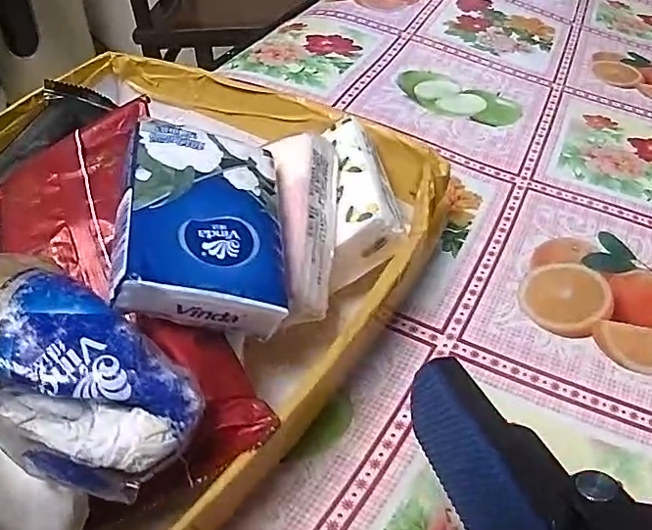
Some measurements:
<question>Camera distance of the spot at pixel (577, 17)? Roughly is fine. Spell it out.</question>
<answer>four hundred ninety-two millimetres</answer>
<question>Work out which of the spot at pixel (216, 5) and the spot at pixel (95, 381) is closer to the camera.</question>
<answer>the spot at pixel (95, 381)</answer>
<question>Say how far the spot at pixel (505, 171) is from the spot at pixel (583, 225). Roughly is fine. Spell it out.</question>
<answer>fifty-eight millimetres</answer>
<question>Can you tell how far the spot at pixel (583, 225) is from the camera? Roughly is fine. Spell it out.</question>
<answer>three hundred two millimetres</answer>
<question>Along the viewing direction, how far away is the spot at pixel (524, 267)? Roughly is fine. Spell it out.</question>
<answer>two hundred eighty-four millimetres</answer>
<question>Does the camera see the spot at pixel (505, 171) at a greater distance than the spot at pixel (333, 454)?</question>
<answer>yes</answer>
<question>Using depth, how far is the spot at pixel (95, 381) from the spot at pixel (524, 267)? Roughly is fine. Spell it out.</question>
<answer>two hundred nine millimetres</answer>
